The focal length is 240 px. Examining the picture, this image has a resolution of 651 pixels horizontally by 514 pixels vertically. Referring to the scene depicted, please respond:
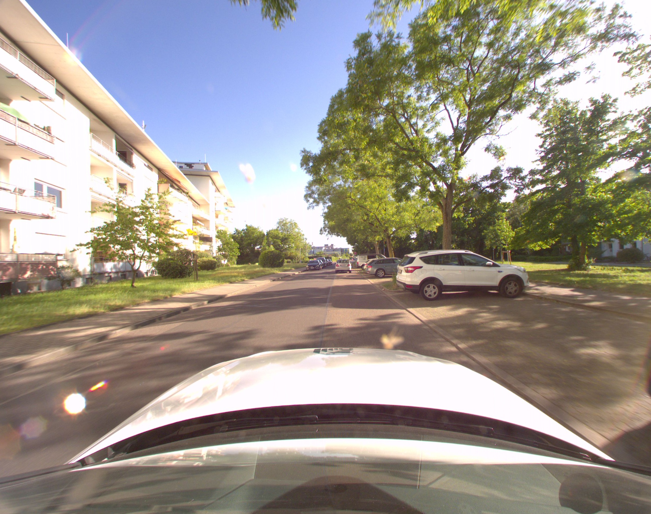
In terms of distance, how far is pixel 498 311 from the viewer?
6.40 metres

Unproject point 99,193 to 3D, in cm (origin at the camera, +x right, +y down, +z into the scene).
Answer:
(-1622, -428, 1713)

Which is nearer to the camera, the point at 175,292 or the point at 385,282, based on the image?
the point at 175,292

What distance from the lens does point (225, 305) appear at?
27.5 feet

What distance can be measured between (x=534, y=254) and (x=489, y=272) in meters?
53.8

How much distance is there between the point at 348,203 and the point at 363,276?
6336 millimetres

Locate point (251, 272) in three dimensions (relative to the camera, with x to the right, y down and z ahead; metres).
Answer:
(-7.16, 1.53, 22.27)

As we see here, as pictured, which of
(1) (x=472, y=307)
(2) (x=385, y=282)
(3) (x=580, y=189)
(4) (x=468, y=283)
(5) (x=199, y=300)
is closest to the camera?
(1) (x=472, y=307)

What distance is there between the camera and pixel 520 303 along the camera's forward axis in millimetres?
7239

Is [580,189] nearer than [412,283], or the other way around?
[412,283]

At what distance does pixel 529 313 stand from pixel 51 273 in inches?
724

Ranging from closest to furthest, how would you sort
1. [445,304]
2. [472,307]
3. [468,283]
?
[472,307] → [445,304] → [468,283]

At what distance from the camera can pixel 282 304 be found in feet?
26.1

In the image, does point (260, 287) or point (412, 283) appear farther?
point (260, 287)

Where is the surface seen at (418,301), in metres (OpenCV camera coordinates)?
(2.94, 1.52, 8.12)

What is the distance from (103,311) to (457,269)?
36.7ft

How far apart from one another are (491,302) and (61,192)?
883 inches

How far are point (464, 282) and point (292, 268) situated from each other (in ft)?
94.8

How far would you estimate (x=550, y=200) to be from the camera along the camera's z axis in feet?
59.7

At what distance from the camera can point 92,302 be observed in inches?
305

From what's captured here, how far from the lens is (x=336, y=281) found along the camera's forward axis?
611 inches

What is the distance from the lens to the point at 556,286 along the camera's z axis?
930cm

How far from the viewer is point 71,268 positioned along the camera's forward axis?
12.3 m
